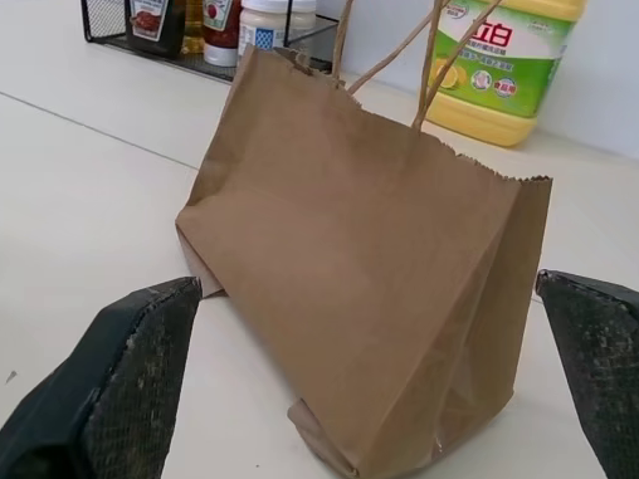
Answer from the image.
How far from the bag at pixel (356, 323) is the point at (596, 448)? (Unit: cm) 13.2
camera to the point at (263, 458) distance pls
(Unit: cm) 21.7
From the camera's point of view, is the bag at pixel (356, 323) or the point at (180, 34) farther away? point at (180, 34)
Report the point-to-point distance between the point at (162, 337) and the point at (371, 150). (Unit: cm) 15.4
